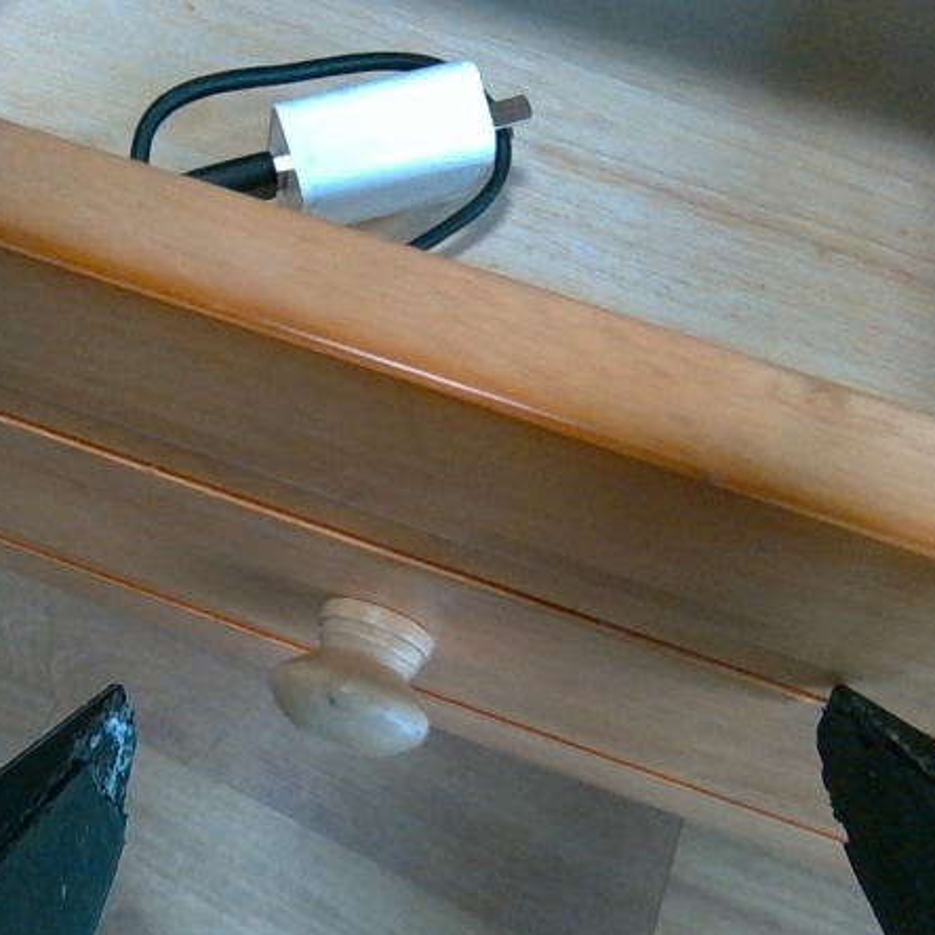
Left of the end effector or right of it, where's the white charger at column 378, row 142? For the white charger at column 378, row 142, it's left.
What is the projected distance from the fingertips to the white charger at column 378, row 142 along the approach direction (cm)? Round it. I'd say 11cm.
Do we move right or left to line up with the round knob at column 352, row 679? That's left.
